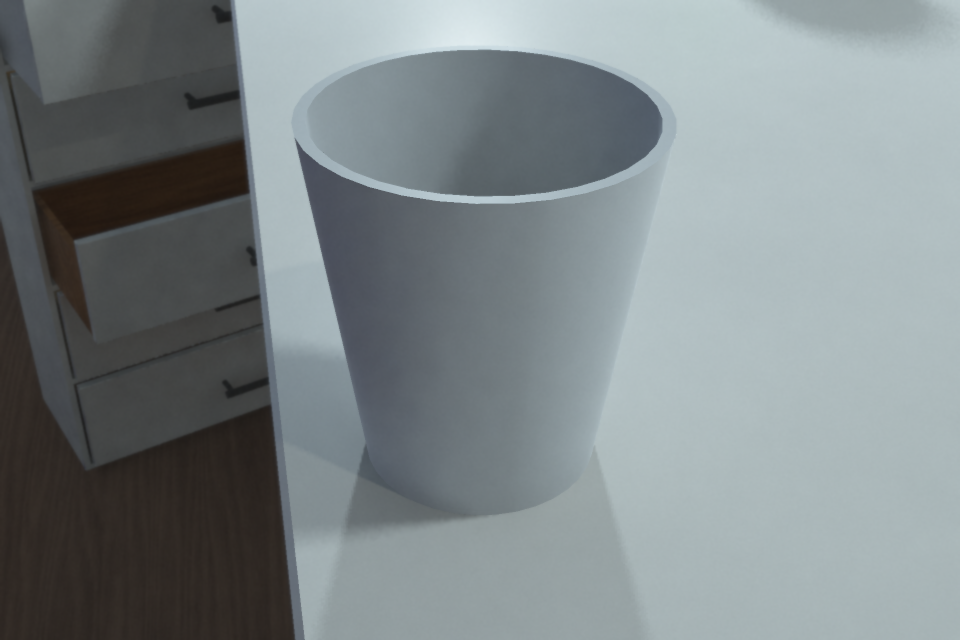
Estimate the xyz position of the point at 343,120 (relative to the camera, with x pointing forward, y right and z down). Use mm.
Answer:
(283, -32, -47)

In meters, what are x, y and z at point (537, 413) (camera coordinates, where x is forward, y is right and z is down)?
(0.269, 0.013, 0.021)

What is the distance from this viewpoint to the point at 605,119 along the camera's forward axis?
28.8 centimetres

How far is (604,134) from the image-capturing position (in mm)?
290

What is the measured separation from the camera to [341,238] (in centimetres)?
25.0

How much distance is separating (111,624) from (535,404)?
4.178ft

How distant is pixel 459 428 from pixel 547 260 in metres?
0.05

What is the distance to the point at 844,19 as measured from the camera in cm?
58.4

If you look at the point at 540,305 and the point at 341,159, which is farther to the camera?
the point at 341,159

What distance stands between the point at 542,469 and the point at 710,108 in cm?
25.5

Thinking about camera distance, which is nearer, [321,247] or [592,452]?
[321,247]

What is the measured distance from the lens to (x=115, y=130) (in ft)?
4.66

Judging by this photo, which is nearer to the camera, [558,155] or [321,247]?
[321,247]

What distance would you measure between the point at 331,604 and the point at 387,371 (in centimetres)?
5.2

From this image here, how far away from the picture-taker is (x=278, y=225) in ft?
1.33

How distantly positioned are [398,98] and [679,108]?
225mm

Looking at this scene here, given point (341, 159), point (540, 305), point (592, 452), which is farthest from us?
point (592, 452)

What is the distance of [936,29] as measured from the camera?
22.59 inches

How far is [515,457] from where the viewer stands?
276 millimetres

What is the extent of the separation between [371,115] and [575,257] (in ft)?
0.25

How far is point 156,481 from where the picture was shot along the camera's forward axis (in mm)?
1623

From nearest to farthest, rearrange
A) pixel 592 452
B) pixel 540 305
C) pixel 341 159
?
pixel 540 305, pixel 341 159, pixel 592 452

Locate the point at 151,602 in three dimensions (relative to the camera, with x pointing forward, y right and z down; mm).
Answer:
(1441, -393, 338)
